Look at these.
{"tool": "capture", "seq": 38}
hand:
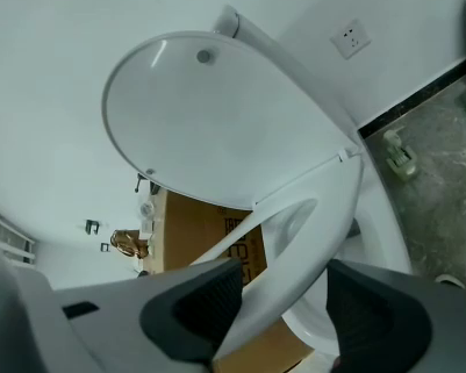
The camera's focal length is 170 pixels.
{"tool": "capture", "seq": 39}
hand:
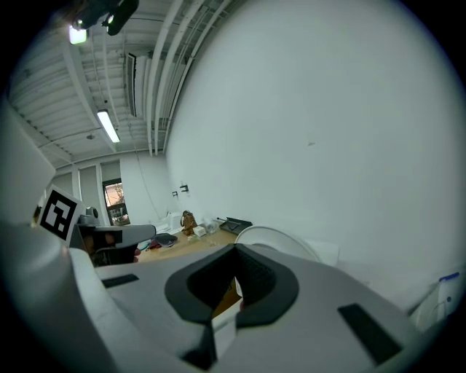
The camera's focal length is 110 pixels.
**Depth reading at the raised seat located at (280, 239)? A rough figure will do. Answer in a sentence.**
The camera is separated from the raised seat located at (280, 239) by 26 centimeters.

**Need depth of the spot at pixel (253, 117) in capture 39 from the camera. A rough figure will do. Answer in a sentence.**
The camera is separated from the spot at pixel (253, 117) in capture 39 by 50 centimeters.

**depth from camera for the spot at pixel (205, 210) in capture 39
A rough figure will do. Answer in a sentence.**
The distance between the camera and the spot at pixel (205, 210) in capture 39 comes out to 122 centimeters.

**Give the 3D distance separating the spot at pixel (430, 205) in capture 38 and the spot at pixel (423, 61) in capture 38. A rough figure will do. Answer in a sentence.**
A straight line from the spot at pixel (430, 205) in capture 38 to the spot at pixel (423, 61) in capture 38 would be 49 centimeters long.

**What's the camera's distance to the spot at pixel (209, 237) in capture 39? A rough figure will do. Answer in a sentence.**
The picture puts the spot at pixel (209, 237) in capture 39 at a depth of 72 centimeters.

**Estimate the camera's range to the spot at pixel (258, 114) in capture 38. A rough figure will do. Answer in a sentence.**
Looking through the camera, the spot at pixel (258, 114) in capture 38 is about 23 centimeters away.

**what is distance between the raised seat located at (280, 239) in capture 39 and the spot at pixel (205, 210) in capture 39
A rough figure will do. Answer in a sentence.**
The segment joining the raised seat located at (280, 239) in capture 39 and the spot at pixel (205, 210) in capture 39 has a length of 107 centimeters.

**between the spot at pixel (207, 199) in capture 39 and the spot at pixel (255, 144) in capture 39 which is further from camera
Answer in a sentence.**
Comparing how far the spot at pixel (207, 199) in capture 39 and the spot at pixel (255, 144) in capture 39 are from the camera, the farther is the spot at pixel (207, 199) in capture 39.

